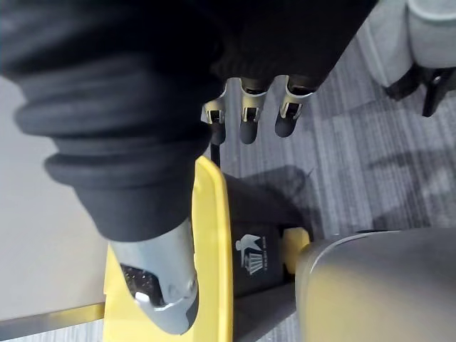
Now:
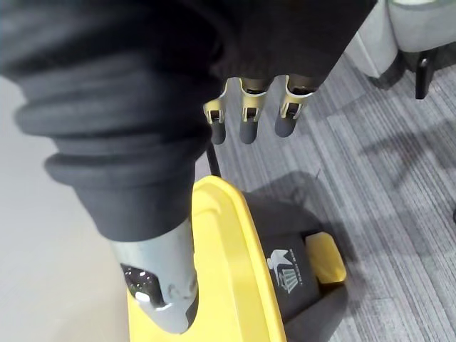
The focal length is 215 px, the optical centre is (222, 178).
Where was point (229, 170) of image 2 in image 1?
[229, 152]
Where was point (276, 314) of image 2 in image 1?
[228, 289]
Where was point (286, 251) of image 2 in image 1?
[257, 238]
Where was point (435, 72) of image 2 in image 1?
[448, 92]
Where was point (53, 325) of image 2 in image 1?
[35, 263]
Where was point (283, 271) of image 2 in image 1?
[250, 254]
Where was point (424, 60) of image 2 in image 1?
[437, 77]
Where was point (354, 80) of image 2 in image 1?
[368, 83]
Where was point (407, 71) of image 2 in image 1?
[421, 85]
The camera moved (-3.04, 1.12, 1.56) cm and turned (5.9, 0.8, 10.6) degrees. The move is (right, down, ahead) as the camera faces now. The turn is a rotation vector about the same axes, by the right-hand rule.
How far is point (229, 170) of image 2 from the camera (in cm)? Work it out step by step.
Same point in image 1: (229, 152)
Lens distortion: small
Without the rotation = (229, 152) rotated by (-5.9, -0.8, -10.6) degrees = (223, 174)
Shift in x = 223 − 229 = -6 px, too small to triangulate
Depth by eye ≈ 91.1 cm
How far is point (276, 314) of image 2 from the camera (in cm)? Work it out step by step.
Same point in image 1: (228, 289)
Lens distortion: small
Without the rotation = (228, 289) rotated by (-5.9, -0.8, -10.6) degrees = (249, 315)
Shift in x = 249 − 276 = -27 px
Pixels from centre = 249 − 222 = 27 px
Depth = (focal length × move right − pixels from centre × move ahead) / shift = (215 × (-3.04) − 27 × 1.56) / (-27) = (-653.6 − 42.12) / (-27) = -695.72 / (-27) = 25.8 cm
